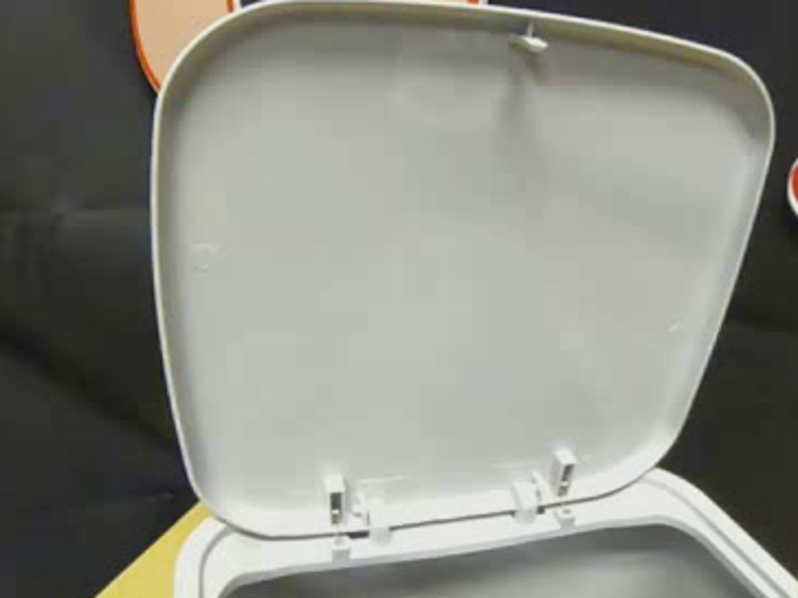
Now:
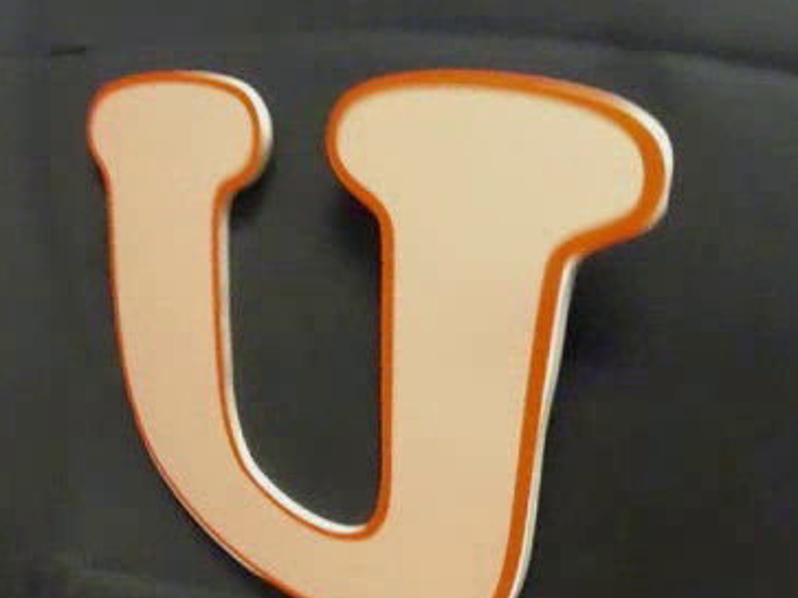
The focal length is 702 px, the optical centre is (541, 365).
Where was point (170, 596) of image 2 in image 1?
hidden
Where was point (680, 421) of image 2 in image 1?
out of view
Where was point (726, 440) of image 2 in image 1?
out of view
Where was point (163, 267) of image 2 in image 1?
out of view
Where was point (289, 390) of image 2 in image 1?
out of view
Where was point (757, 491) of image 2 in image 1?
out of view
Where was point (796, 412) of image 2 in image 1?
out of view
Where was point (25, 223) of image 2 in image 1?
out of view
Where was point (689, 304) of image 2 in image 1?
out of view
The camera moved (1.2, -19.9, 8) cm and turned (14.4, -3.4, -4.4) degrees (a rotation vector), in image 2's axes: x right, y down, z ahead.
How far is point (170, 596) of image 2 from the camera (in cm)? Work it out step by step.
Same point in image 1: hidden, so can't triangulate
Depth by eye: about 38.6 cm
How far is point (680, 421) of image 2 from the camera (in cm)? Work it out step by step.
Same point in image 1: out of view, so can't triangulate
Depth by eye: about 26.4 cm
